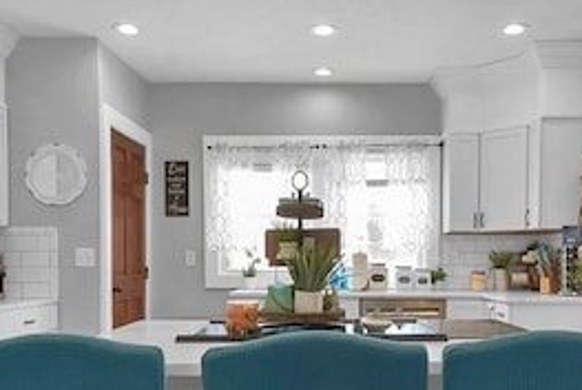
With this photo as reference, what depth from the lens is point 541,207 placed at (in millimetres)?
4683

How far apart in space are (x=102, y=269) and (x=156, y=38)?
1542 millimetres

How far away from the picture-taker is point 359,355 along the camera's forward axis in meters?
1.25

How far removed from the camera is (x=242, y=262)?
218 inches

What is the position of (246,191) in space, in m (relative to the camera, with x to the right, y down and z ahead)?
(-0.35, 0.00, 5.61)

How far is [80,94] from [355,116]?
2134 millimetres

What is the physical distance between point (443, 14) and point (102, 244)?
2566 mm

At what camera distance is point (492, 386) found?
4.18 feet

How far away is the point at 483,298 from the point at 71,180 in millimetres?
2926

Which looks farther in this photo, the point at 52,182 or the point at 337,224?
the point at 337,224

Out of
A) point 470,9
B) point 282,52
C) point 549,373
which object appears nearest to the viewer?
point 549,373

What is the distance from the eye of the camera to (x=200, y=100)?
5718 mm

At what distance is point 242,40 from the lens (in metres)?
4.65

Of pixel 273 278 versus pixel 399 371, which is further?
pixel 273 278

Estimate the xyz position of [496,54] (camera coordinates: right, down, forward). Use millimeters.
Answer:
(1457, -967, 4854)

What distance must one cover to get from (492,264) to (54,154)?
3.28m

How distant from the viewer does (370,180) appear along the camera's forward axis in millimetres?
5544

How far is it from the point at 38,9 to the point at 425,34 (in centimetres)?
234

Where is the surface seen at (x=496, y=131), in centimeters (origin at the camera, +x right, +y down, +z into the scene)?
(153, -45, 503)

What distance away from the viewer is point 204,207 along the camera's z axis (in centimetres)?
561

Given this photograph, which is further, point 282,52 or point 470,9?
point 282,52

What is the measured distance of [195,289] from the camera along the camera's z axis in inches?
220

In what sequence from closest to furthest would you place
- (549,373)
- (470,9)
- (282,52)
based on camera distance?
(549,373), (470,9), (282,52)
